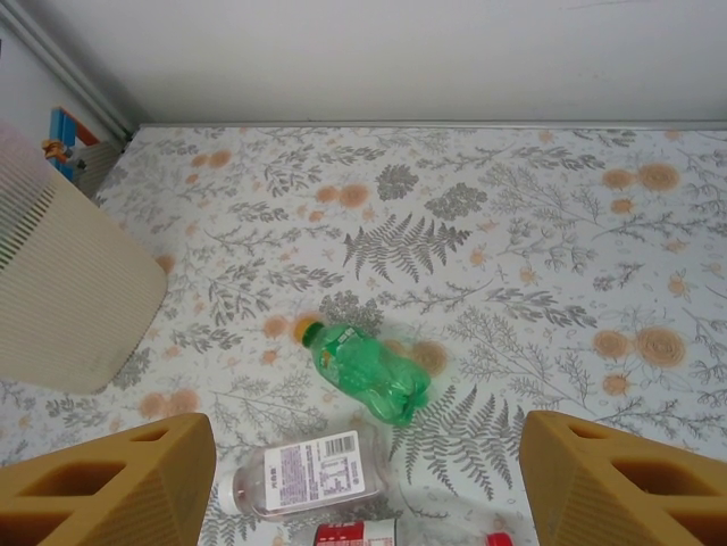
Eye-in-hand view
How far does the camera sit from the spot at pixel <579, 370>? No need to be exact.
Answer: 42 centimeters
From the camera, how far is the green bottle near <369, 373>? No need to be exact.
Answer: 42 centimeters
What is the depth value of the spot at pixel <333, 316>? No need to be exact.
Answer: 52 centimeters
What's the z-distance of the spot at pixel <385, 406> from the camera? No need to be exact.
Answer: 40 centimeters
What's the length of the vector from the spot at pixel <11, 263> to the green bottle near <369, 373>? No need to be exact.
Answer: 36 centimeters
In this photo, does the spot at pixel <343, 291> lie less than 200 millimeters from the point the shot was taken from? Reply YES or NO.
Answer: NO
